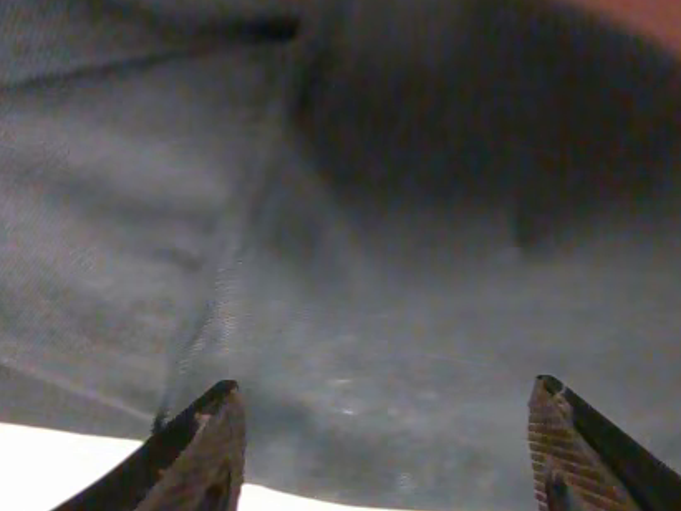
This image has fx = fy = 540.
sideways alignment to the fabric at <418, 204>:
1.1 centimeters right
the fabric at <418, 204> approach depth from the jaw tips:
8.3 centimeters
